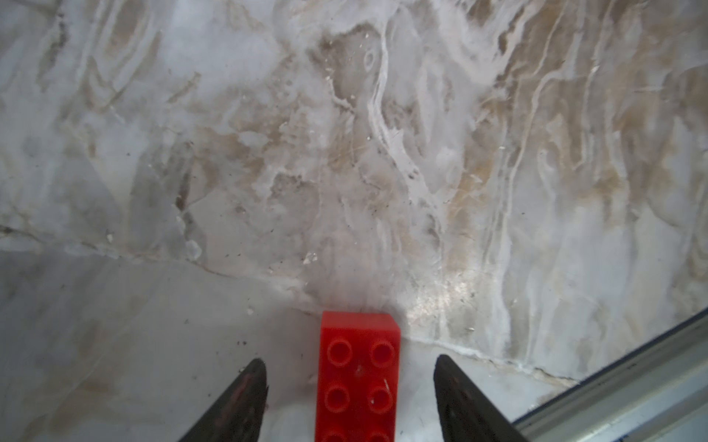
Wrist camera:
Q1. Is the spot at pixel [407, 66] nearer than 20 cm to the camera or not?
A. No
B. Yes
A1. B

